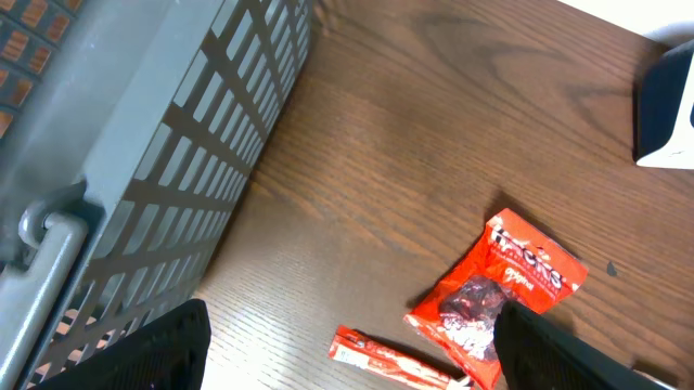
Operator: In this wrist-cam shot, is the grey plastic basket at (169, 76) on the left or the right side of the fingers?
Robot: left
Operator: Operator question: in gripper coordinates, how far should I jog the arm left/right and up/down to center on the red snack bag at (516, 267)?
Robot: 16.6 centimeters right; 14.5 centimeters down
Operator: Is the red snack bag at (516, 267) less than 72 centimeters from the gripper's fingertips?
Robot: yes
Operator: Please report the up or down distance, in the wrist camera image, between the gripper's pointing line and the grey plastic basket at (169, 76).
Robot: 5.6 centimeters up
